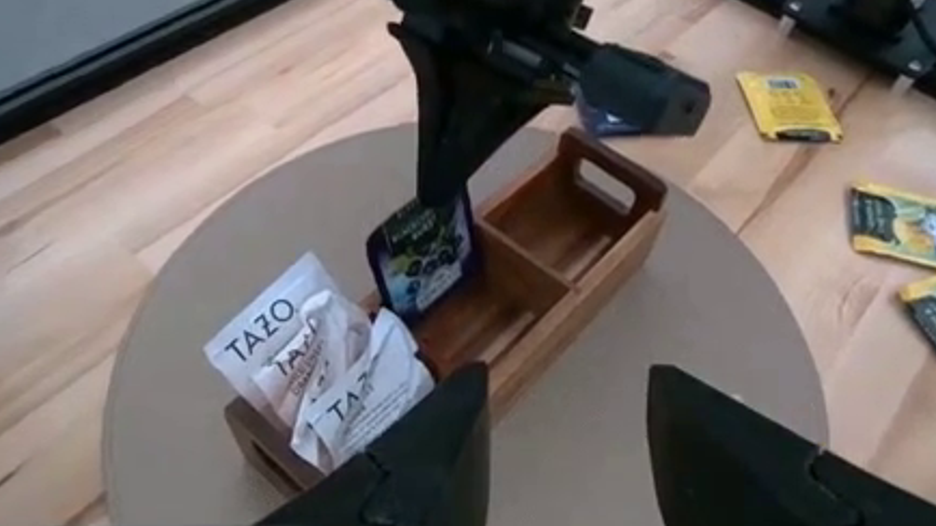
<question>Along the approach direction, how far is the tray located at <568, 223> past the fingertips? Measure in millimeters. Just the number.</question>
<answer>322</answer>
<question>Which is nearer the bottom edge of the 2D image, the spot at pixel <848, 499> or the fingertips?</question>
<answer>the spot at pixel <848, 499></answer>
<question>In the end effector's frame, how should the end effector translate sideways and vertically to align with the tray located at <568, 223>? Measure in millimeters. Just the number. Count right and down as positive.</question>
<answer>(26, 59)</answer>
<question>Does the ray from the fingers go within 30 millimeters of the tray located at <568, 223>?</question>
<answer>no</answer>
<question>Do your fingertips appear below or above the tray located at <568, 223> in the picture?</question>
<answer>below</answer>
